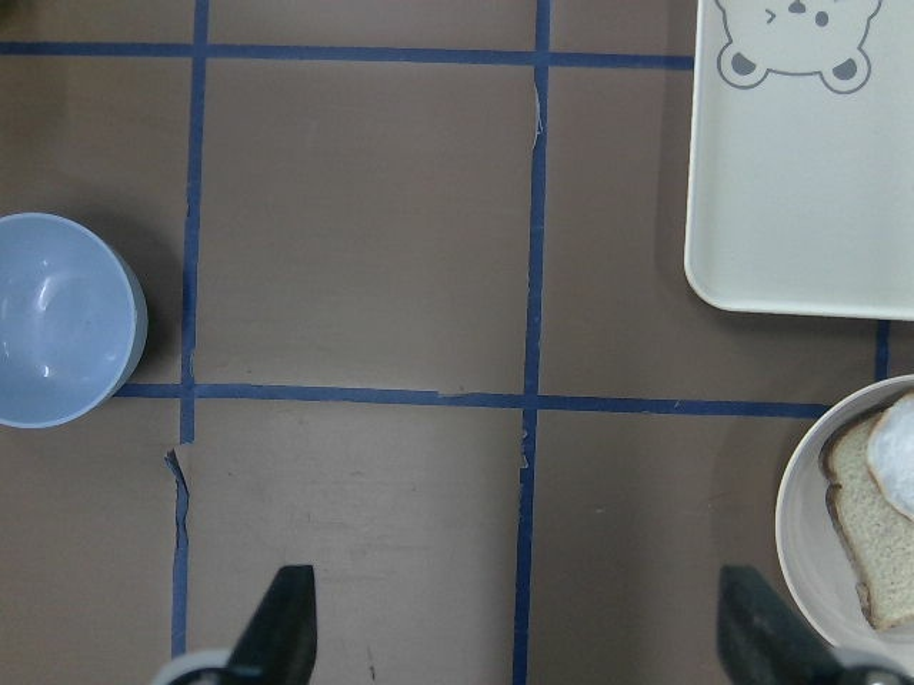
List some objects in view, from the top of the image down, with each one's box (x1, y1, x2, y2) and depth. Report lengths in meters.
white plastic tray: [684, 0, 914, 320], 0.456 m
light blue bowl: [0, 213, 147, 428], 0.461 m
white plate: [775, 375, 914, 672], 0.450 m
bread slice: [821, 412, 914, 631], 0.440 m

